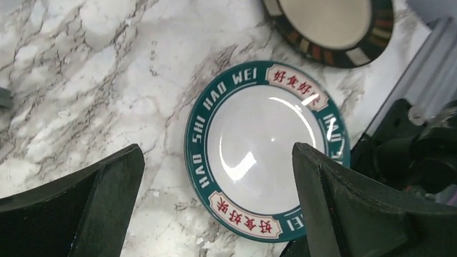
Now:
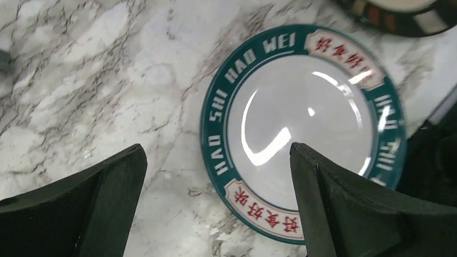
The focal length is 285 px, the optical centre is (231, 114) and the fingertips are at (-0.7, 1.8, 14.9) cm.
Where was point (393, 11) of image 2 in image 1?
[330, 49]
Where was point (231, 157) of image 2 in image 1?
[211, 173]
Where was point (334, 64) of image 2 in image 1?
[289, 91]
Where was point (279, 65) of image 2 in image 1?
[246, 94]
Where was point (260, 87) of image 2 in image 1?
[232, 112]
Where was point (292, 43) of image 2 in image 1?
[255, 75]
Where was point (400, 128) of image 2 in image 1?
[344, 140]
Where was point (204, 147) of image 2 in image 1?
[189, 165]
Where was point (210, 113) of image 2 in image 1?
[192, 136]
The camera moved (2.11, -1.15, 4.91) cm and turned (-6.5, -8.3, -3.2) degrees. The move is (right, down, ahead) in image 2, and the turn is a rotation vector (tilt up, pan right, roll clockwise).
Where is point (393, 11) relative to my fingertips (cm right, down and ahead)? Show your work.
In image 1: (330, 49)
Lens distortion: small
Corrected for the turn = (330, 49) rotated by (6.5, 8.3, 3.2) degrees = (388, 16)
Disparity in x = 388 - 393 = -5 px, too small to triangulate
Depth by eye: about 30.2 cm
Right of the camera: about 17.4 cm
Down from the camera: about -11.0 cm
Offset = (right, down, depth) - fingertips = (17.4, -11.0, 30.2) - (-0.7, 1.8, 14.9) = (18.1, -12.8, 15.3) cm
If I closed now, would that point be between the fingertips? no
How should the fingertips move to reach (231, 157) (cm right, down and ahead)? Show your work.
In image 1: (211, 173)
Lens distortion: small
Corrected for the turn = (211, 173) rotated by (6.5, 8.3, 3.2) degrees = (250, 140)
Disparity in x = 250 - 231 = 19 px
Pixels from centre = 250 - 231 = 19 px
Depth = (focal length * move right - pixels from centre * move ahead) / disparity = (285 * 2.11 - 19 * 4.91) / 19 = (601.35 - 93.29) / 19 = 508.06 / 19 = 26.7 cm
Right of the camera = (x - centre x) * depth / focal length = (231 - 231) * 26.7 / 285 = 0.0 cm
Down from the camera = (y - centre y) * depth / focal length = (157 - 114) * 26.7 / 285 = 4.0 cm
Offset = (right, down, depth) - fingertips = (0.0, 4.0, 26.7) - (-0.7, 1.8, 14.9) = (0.7, 2.2, 11.8) cm
If I closed now, would that point be between the fingertips? no
